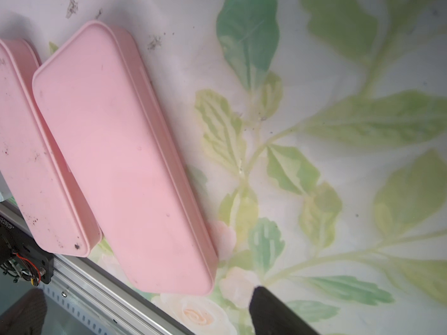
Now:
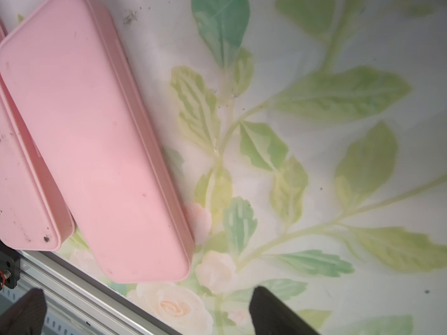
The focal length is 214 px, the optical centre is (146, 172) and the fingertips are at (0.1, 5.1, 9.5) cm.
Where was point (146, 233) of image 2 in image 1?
[169, 249]
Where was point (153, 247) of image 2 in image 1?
[176, 263]
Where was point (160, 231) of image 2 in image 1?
[183, 249]
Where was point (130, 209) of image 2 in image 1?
[154, 227]
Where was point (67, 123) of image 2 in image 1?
[96, 147]
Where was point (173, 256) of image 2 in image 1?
[196, 273]
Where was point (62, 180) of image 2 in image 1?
[91, 195]
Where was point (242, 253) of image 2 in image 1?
[268, 272]
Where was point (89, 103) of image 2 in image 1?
[116, 129]
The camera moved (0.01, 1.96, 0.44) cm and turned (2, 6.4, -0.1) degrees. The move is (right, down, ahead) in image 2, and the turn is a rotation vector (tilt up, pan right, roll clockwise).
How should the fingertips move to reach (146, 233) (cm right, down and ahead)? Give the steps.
Match in image 1: (169, 249)
Lens distortion: small
Corrected for the turn = (169, 249) rotated by (-2, -6.4, 0.1) degrees = (145, 257)
Shift in y = 257 - 233 = 24 px
Pixels from centre = 257 - 172 = 85 px
Depth = (focal length · move down - pixels from centre · move ahead) / shift = (214 · 1.96 - 85 · 0.44) / 24 = (419.44 - 37.4) / 24 = 382.04 / 24 = 15.9 cm
Right of the camera ≈ 0.0 cm
Down from the camera ≈ 4.2 cm
Offset = (right, down, depth) - fingertips = (0.0, 4.2, 15.9) - (0.1, 5.1, 9.5) = (-0.1, -0.9, 6.4) cm
Would the fingertips close on that exact spot? no
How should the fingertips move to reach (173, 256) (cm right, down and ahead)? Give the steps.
Match in image 1: (196, 273)
Lens distortion: small
Corrected for the turn = (196, 273) rotated by (-2, -6.4, 0.1) degrees = (172, 280)
Shift in y = 280 - 256 = 24 px
Pixels from centre = 280 - 172 = 108 px
Depth = (focal length · move down - pixels from centre · move ahead) / shift = (214 · 1.96 - 108 · 0.44) / 24 = (419.44 - 47.52) / 24 = 371.92 / 24 = 15.5 cm
Right of the camera ≈ 1.9 cm
Down from the camera ≈ 5.7 cm
Offset = (right, down, depth) - fingertips = (1.9, 5.7, 15.5) - (0.1, 5.1, 9.5) = (1.8, 0.6, 6.0) cm
Would the fingertips close on that exact spot? no
